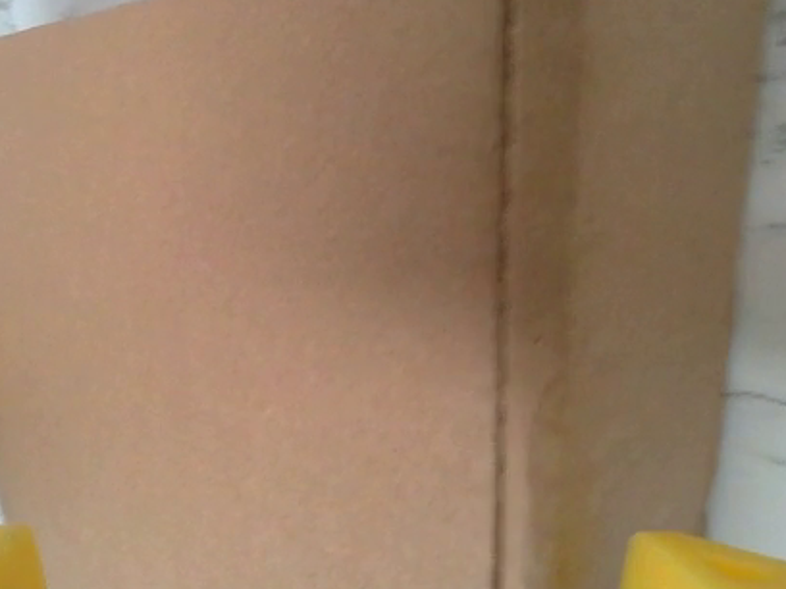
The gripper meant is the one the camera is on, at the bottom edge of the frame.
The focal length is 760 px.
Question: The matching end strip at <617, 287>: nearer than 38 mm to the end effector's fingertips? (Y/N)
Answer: N

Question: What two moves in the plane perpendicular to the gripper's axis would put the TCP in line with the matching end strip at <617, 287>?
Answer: 35 mm to the right / 31 mm up

